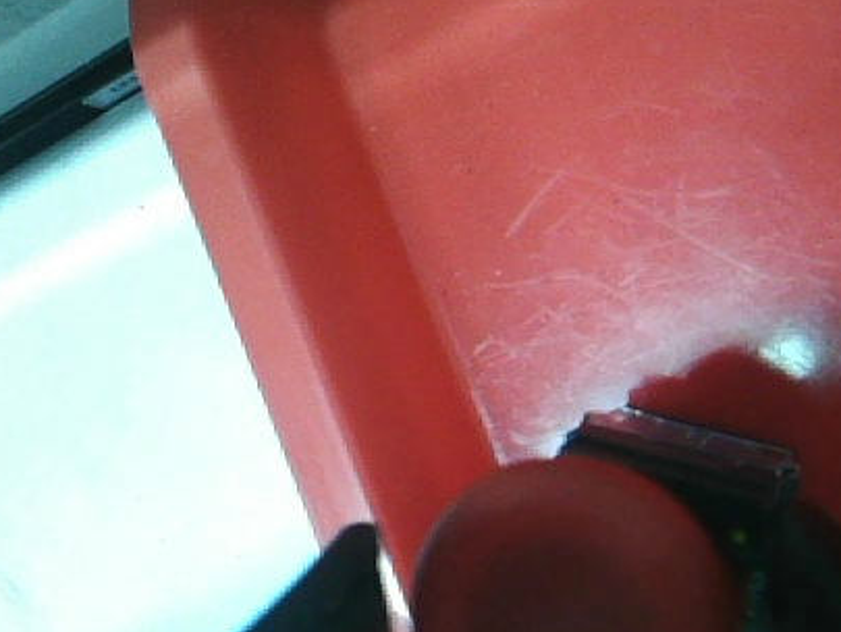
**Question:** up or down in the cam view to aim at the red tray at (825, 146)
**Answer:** up

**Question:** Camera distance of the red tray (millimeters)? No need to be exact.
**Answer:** 176

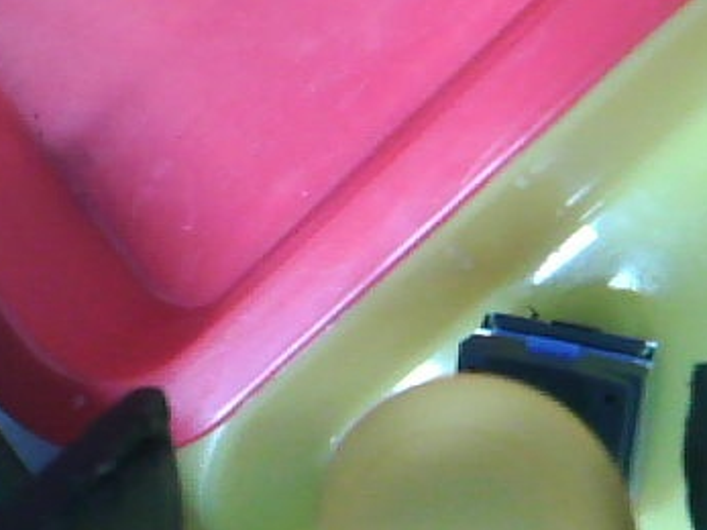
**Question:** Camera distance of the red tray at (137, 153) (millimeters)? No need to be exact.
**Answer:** 211

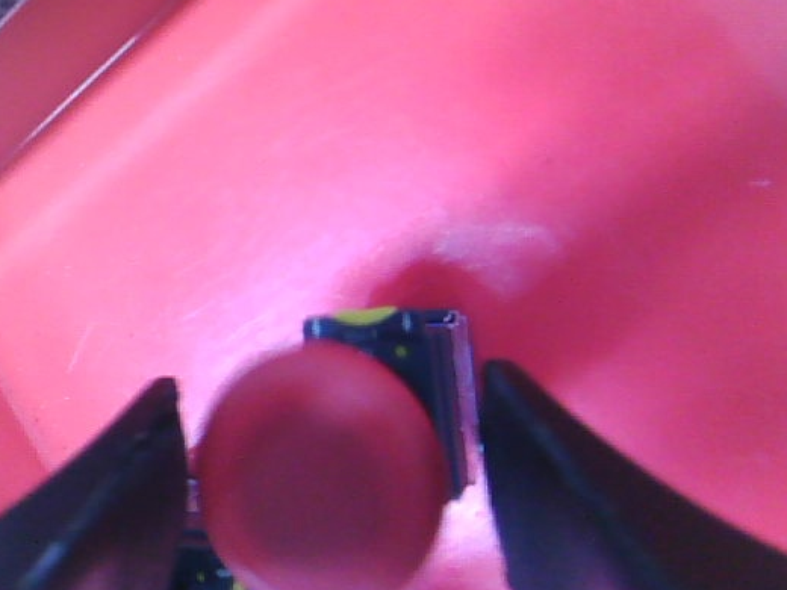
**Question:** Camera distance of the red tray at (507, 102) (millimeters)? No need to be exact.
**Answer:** 172

